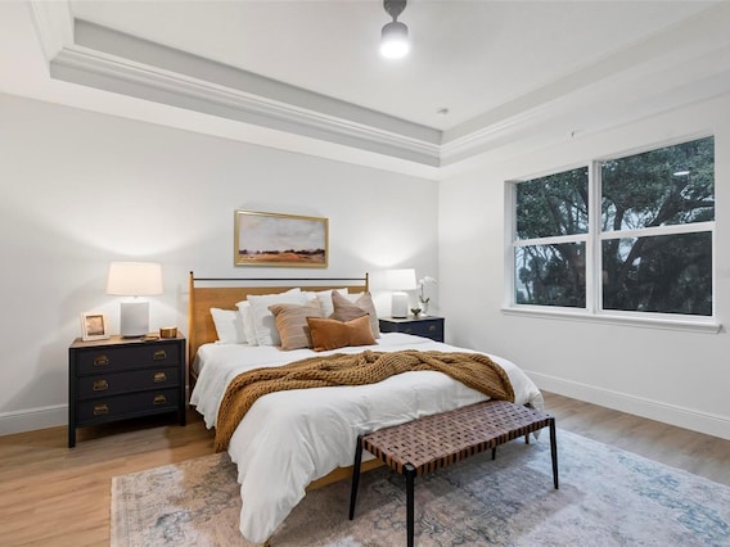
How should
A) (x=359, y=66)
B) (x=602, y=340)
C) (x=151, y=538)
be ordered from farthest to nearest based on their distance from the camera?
(x=602, y=340), (x=359, y=66), (x=151, y=538)

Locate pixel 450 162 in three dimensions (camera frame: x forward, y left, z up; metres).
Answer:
(4.64, -0.98, 1.28)

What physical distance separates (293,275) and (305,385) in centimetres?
215

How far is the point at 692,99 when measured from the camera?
3.10 metres

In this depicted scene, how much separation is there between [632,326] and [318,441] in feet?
9.98

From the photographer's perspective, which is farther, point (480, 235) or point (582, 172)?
point (480, 235)

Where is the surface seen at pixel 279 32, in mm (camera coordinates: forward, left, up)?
(2685, 584, 1635)

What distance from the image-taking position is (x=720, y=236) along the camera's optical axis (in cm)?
305

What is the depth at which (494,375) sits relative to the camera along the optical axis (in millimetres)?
2594

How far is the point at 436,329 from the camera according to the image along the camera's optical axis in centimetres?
461

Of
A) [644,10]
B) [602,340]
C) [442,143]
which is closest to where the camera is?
[644,10]

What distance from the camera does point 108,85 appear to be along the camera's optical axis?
9.09ft

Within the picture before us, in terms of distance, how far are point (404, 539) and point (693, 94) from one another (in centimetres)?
358

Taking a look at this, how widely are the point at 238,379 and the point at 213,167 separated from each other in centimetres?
223

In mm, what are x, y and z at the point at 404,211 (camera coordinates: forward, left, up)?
(5004, -481, 779)

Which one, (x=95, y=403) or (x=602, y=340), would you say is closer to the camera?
(x=95, y=403)

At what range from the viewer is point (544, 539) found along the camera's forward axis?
71.1 inches

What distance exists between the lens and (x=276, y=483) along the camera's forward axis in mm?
1664

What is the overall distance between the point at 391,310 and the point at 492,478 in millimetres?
2496

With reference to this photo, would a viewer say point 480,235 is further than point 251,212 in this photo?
Yes

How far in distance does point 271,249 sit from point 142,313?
4.44 feet

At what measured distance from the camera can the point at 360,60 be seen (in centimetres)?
304

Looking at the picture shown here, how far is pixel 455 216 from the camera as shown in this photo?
5128mm
